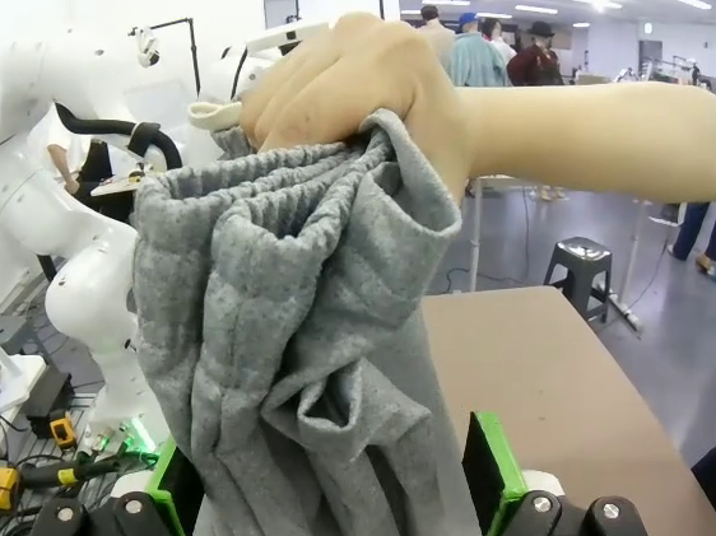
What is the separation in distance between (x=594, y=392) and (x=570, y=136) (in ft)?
1.826

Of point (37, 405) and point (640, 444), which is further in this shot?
point (37, 405)

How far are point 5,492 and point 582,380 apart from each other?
1011 millimetres

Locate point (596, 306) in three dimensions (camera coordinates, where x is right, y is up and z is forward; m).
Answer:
(1.279, -0.189, 2.240)

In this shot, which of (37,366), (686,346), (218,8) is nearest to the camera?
(37,366)

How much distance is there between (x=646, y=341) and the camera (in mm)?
2105

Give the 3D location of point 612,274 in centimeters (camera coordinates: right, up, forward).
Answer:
(171.5, -2.4, 279.5)

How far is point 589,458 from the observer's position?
20.88 inches

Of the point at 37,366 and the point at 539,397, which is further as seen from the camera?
the point at 37,366

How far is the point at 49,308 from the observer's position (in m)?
0.569

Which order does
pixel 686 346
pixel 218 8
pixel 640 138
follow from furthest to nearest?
1. pixel 218 8
2. pixel 686 346
3. pixel 640 138

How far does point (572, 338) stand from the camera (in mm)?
775

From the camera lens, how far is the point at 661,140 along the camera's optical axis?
0.232m

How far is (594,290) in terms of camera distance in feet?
7.540

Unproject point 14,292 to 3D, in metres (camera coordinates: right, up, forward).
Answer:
(-2.523, -0.143, 2.735)

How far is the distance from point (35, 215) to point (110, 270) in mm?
152

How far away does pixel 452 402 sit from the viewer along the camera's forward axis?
655 mm

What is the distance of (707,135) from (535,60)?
3.815m

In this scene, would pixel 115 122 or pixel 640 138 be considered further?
pixel 115 122

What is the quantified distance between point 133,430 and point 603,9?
7200 millimetres

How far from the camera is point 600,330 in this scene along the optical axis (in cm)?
224.3

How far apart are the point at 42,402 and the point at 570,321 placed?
107.6cm

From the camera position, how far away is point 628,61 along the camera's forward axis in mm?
5304
